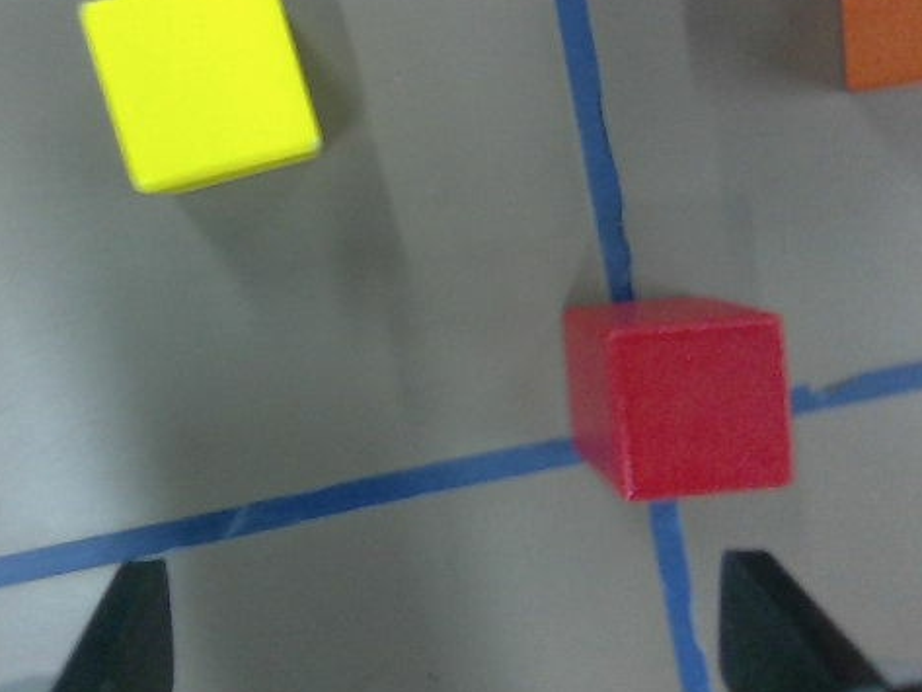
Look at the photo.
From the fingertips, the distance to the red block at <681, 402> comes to 0.123 m.
